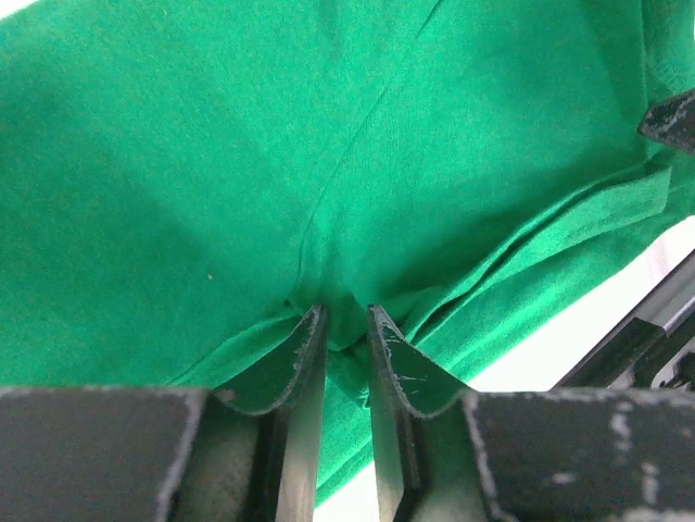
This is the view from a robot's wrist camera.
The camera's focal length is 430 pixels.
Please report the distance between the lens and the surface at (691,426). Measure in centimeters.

The depth of the surface at (691,426) is 3.1 centimeters.

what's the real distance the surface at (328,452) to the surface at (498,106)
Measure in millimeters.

The direct distance between the surface at (328,452) and the surface at (498,106) works out to 160 millimeters.

